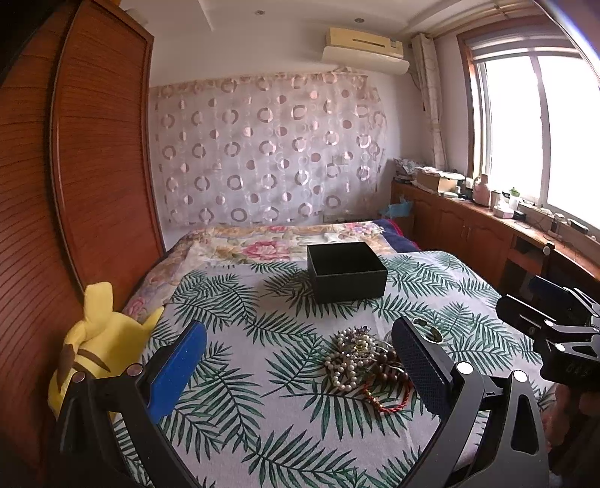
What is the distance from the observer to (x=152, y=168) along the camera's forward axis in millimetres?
1812

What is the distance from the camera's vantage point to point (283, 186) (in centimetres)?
211.1

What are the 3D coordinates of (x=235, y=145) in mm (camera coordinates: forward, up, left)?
(1881, 1002, 588)

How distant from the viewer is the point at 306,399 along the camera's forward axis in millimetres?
229

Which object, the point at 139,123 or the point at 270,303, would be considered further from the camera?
the point at 139,123

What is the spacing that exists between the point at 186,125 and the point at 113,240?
1.506m

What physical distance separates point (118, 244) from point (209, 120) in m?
1.510

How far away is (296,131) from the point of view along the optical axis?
1905 millimetres

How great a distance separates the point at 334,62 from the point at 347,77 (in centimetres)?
20.1

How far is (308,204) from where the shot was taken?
2217 mm

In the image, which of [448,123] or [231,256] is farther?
[448,123]

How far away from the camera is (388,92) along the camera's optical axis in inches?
71.52

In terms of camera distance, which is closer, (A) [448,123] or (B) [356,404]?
(B) [356,404]

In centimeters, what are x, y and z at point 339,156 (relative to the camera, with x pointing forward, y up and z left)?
(204.7, 94.6, -37.7)

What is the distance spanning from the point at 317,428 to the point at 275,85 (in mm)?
2306

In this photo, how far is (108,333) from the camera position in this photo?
410 mm

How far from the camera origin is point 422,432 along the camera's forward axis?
168 millimetres
